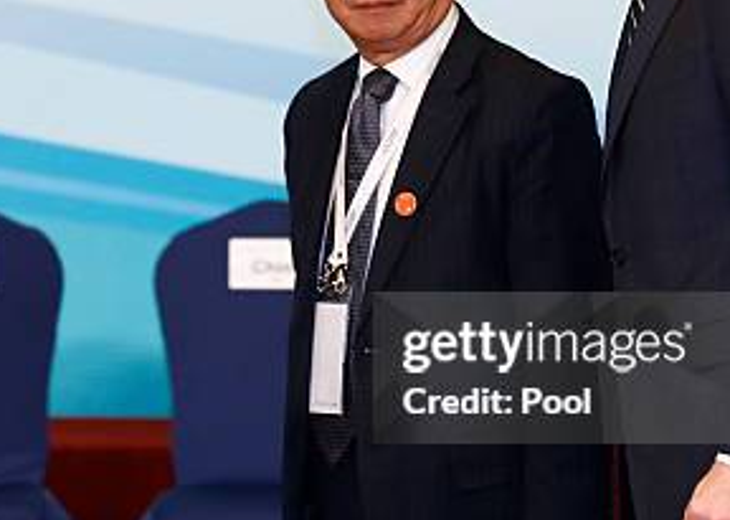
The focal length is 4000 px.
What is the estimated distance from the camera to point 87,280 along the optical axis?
9.60 metres

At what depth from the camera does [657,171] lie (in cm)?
410

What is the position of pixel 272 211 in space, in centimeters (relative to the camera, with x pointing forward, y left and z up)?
(796, 18, 10)

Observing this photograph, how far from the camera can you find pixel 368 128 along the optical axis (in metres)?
4.77

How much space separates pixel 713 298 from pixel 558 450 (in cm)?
45

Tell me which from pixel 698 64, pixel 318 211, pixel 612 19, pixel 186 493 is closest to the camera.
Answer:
pixel 698 64

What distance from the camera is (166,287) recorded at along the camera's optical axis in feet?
25.6

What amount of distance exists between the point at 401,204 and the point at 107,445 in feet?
14.1

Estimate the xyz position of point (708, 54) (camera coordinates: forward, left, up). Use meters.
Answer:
(4.05, -0.35, 0.21)

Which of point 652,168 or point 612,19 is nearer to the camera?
point 652,168

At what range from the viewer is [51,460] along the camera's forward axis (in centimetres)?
872

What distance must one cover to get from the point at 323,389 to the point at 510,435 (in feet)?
0.87

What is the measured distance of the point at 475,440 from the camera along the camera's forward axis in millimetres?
4492

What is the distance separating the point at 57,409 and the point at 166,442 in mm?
829

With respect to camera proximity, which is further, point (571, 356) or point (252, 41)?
point (252, 41)

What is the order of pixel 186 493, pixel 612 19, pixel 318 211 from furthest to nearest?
pixel 612 19 > pixel 186 493 > pixel 318 211

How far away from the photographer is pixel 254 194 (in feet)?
31.4

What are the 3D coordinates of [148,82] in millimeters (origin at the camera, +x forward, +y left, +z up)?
(9560, 519, 425)

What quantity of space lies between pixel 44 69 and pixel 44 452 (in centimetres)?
213

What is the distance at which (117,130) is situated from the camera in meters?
9.59

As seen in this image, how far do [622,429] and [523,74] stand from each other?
510mm

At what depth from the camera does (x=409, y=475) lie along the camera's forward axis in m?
4.45
